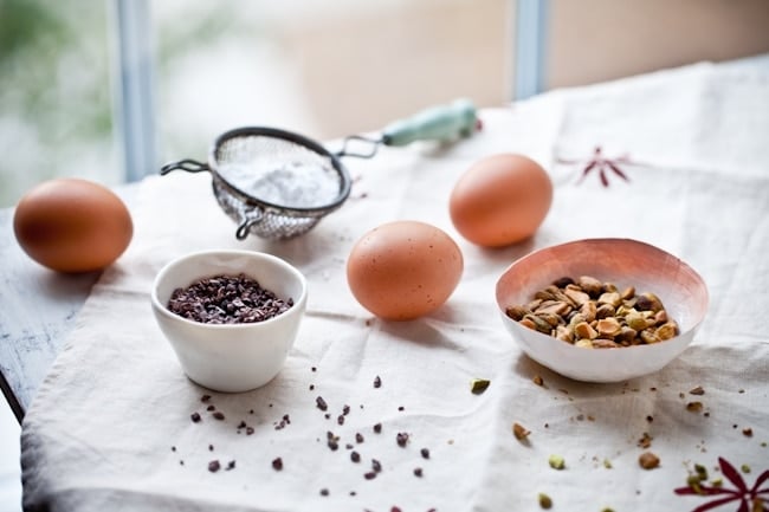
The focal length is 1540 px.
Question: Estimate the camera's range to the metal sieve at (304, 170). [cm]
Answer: 80.1 cm

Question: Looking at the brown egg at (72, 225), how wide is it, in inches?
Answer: 1.8 in

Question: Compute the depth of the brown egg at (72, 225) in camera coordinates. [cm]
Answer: 73.4 cm

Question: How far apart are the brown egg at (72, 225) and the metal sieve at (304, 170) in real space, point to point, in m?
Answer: 0.130 m

